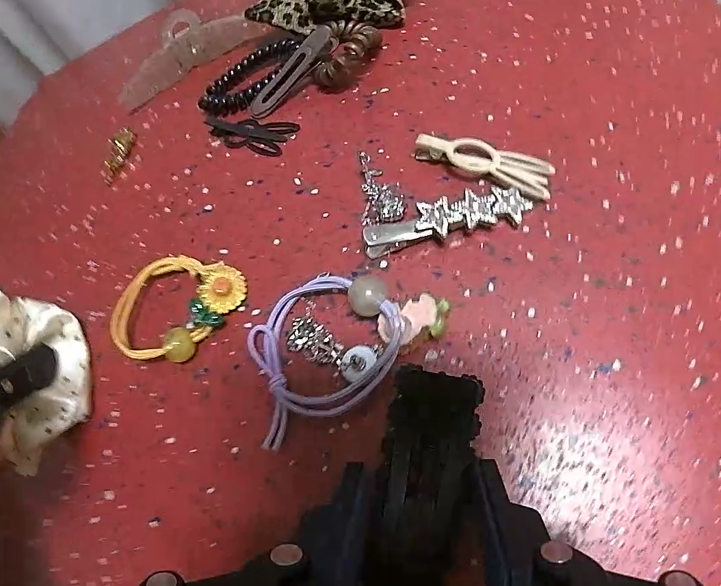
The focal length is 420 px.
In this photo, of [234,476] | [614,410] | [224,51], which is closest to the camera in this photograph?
[614,410]

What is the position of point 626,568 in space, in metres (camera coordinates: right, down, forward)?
(0.085, 0.087, 0.095)

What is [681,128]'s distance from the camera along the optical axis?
0.154m

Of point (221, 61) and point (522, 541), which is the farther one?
point (221, 61)

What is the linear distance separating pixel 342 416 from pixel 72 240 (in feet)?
0.685

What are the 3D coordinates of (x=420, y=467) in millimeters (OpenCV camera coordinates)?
(17, 50, 115)

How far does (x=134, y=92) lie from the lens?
27.1 cm

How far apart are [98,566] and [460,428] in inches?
7.06

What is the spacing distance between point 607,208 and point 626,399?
76mm

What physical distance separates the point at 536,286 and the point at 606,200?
5.1 cm

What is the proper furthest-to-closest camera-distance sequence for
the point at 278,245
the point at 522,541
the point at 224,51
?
the point at 224,51
the point at 278,245
the point at 522,541

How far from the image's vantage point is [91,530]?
14.7 centimetres

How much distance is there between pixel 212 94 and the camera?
0.216 metres

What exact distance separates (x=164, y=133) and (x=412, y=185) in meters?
0.166

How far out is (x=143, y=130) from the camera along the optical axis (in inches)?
9.45

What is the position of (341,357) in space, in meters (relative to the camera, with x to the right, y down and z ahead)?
(-0.007, 0.022, 0.146)

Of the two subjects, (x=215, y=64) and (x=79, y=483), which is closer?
(x=79, y=483)

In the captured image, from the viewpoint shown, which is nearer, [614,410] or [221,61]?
[614,410]

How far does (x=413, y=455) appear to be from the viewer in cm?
11.7

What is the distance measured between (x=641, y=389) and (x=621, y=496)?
0.037 metres

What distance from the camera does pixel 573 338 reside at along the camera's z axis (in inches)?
5.10

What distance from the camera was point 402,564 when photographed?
4.06 inches

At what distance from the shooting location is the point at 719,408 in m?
0.106
